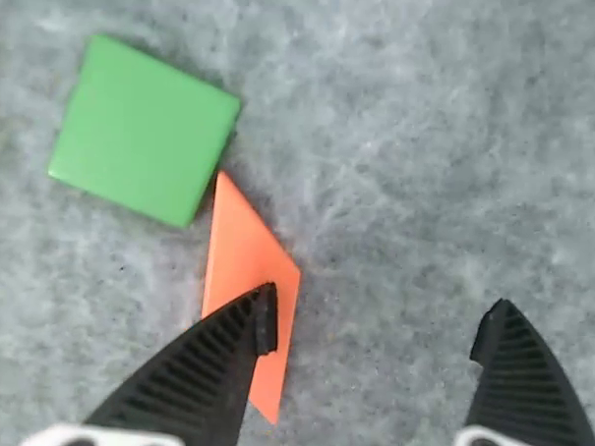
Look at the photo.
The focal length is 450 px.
Need depth of the green square located at (x=143, y=127) from the camera. (in cm) Answer: approx. 10.8 centimetres
Need depth of the orange parallelogram located at (x=244, y=269) from the camera. (in cm) Answer: approx. 12.5 centimetres
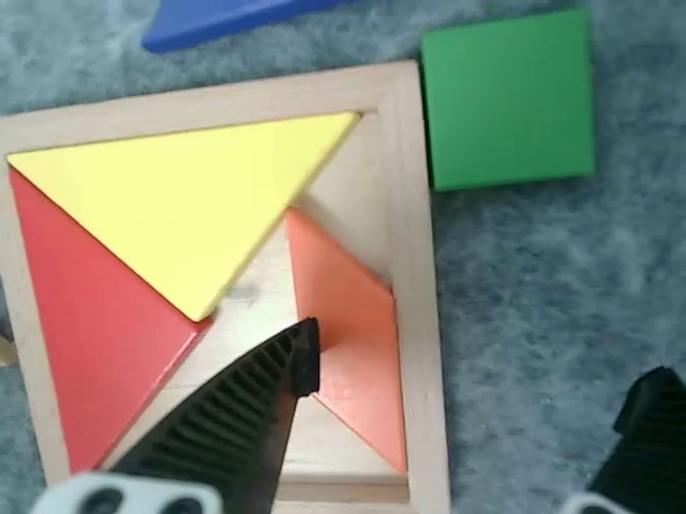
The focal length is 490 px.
Need depth of the wooden tray located at (x=413, y=268) from the camera. (in cm) Answer: approx. 12.6 centimetres
Need depth of the surface at (x=41, y=82) from the camera. (in cm) Answer: approx. 14.8 centimetres
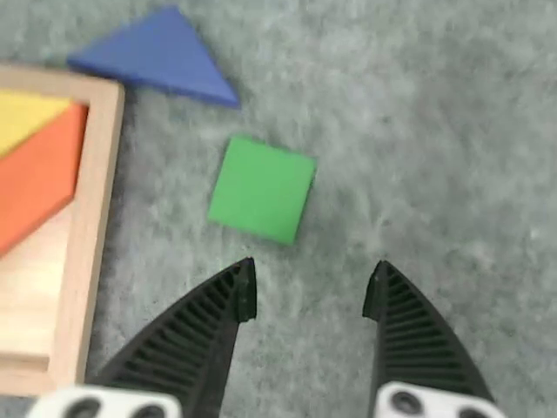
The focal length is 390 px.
Need depth of the green square located at (x=262, y=188) from the camera. (in cm) Answer: approx. 16.1 centimetres
Need depth of the surface at (x=372, y=156) from the camera. (in cm) Answer: approx. 17.5 centimetres
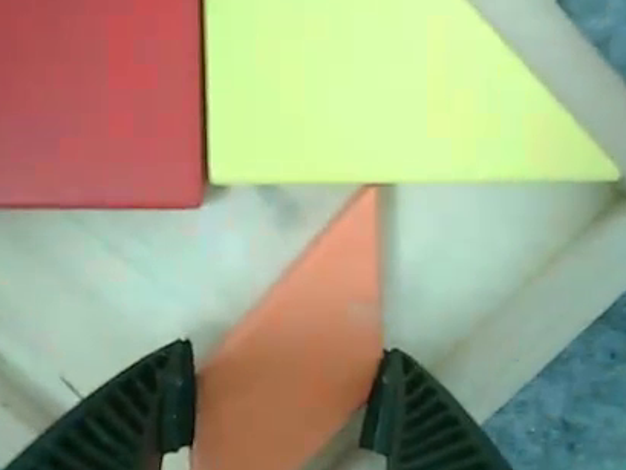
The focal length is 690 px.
Need depth of the yellow triangle located at (x=363, y=46) from the camera. (in cm) Answer: approx. 12.3 centimetres
Need depth of the orange parallelogram located at (x=286, y=352) from the camera. (in cm) Answer: approx. 13.0 centimetres
